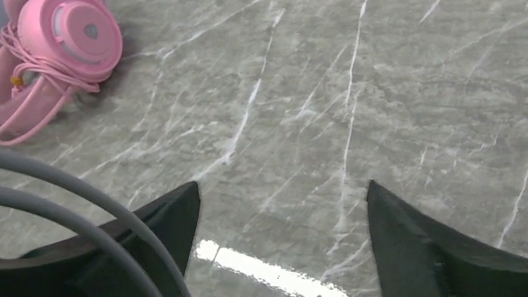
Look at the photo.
Q1. How far is the ear cup at pixel (66, 28) in front of your fingers, counting only the gripper's forward direction?
A. 42.6cm B. 122.6cm C. 72.2cm D. 25.1cm
A1. D

Q2. Work out how far left or right the ear cup at pixel (66, 28) is from the claw.
A. right 23.8cm B. left 23.8cm
A2. B

